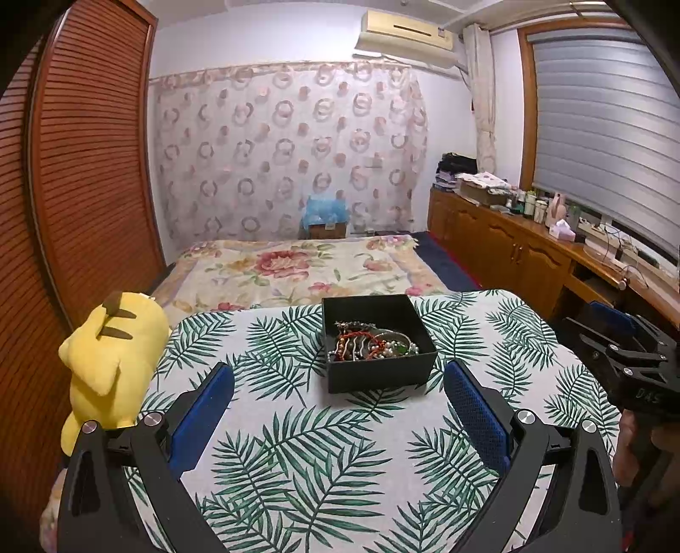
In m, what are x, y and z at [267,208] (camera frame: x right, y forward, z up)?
(-0.593, 2.041, 0.672)

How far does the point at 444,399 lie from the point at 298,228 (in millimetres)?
2060

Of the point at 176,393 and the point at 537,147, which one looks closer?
the point at 176,393

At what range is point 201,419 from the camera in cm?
7.5

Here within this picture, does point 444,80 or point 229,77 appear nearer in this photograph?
point 229,77

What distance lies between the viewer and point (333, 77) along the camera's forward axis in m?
1.593

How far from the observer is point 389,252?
54.88 inches

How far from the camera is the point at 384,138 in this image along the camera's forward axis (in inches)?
75.07

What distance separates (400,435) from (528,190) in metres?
2.131

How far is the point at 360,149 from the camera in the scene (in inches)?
76.62

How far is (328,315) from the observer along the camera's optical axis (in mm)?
382

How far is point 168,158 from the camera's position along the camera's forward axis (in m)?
1.613

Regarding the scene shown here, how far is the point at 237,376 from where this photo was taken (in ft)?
1.028

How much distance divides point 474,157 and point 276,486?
2.685 meters

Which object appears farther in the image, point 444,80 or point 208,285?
point 444,80

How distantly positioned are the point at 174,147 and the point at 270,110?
838 millimetres

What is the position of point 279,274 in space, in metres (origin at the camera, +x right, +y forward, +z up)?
(-0.274, 1.162, 0.067)

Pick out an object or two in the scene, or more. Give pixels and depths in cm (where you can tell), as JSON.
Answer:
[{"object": "black box", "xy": [382, 376], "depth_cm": 28.9}, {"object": "jewelry", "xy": [369, 342], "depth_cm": 34.8}, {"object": "yellow plush toy", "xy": [110, 361]}, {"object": "leaf-print cloth", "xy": [297, 468], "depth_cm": 21.4}]
